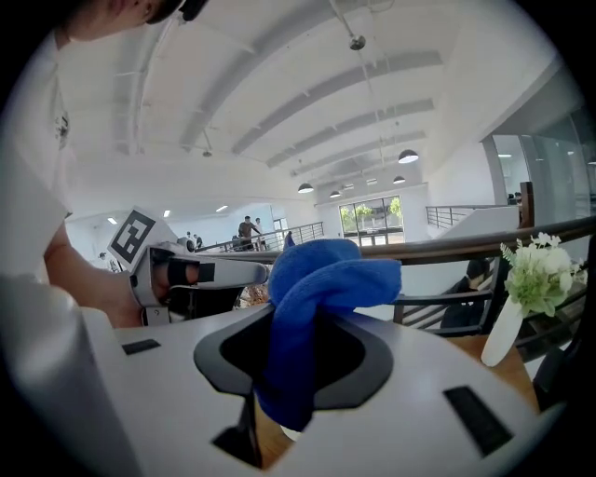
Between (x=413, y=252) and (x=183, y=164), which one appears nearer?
(x=413, y=252)

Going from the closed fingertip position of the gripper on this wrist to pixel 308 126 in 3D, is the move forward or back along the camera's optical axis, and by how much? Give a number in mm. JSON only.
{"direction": "forward", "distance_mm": 3152}

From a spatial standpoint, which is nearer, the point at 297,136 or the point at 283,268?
the point at 283,268

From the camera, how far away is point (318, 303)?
8.9cm

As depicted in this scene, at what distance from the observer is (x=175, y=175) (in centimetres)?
272.6

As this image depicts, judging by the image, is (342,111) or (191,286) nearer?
(191,286)

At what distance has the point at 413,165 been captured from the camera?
4600mm

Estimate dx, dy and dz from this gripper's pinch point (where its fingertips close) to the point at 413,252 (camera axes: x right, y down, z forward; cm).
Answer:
(40.5, 0.2, 30.1)

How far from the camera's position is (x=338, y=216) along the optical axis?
22.896 ft

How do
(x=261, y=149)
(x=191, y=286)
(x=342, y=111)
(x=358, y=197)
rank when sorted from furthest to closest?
(x=358, y=197), (x=261, y=149), (x=342, y=111), (x=191, y=286)

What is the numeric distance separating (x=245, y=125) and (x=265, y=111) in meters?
0.66

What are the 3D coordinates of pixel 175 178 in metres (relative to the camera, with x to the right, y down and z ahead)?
(-3.103, -1.463, 2.741)

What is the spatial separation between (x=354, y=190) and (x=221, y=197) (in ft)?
18.56

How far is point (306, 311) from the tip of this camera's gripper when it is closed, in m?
0.03

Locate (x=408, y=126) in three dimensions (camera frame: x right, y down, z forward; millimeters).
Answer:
(3178, -3178, 2802)

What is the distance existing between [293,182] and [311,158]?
1464 millimetres

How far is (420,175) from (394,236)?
301.9 centimetres

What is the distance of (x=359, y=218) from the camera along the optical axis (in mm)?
6634

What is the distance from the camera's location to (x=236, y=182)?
13.584 feet

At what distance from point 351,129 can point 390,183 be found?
355.7cm

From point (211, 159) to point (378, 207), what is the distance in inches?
273.39

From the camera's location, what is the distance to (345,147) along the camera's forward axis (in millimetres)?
4376

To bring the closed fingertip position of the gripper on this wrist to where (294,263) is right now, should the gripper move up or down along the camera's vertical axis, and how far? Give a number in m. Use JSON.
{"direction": "up", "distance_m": 0.033}

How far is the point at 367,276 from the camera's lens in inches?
3.48

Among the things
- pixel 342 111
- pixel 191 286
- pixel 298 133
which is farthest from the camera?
pixel 298 133

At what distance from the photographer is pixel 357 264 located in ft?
0.29

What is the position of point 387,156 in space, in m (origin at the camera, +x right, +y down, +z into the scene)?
(3.608, -3.193, 4.668)
